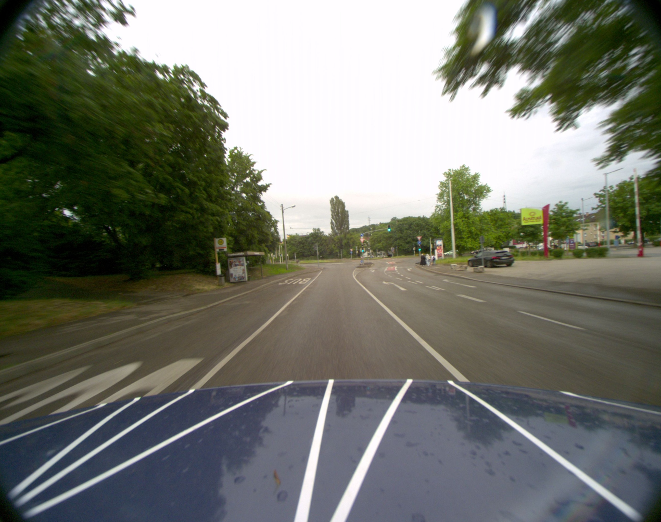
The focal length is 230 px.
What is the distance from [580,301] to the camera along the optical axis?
7246 millimetres

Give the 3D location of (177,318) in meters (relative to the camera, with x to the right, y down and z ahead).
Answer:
(-4.82, 1.72, 7.25)

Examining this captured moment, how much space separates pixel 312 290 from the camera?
540 inches

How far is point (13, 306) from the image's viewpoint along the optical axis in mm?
7555

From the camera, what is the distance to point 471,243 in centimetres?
3918

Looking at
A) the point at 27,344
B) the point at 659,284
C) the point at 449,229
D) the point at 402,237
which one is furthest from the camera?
the point at 402,237

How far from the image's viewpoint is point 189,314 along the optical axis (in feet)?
25.9

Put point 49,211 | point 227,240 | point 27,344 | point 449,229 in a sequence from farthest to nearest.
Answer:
point 449,229
point 227,240
point 49,211
point 27,344

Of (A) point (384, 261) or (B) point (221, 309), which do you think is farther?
(A) point (384, 261)

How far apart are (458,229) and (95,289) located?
45706 millimetres

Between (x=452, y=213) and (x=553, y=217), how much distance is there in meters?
14.5

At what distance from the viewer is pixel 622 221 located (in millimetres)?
40967

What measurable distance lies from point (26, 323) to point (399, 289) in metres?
13.1

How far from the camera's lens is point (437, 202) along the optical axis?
45911 millimetres

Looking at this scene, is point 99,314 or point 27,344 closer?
point 27,344

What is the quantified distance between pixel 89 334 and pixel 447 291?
12.1 metres

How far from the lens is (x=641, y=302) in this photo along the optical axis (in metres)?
6.34

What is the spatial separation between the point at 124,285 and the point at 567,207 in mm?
41206

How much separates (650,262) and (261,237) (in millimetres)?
31927

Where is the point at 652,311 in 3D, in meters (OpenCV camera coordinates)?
(7.88, 1.17, 5.70)

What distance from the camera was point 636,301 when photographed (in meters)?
6.46

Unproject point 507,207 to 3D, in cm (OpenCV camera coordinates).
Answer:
(5601, -1777, 7383)

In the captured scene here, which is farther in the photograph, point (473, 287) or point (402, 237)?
point (402, 237)
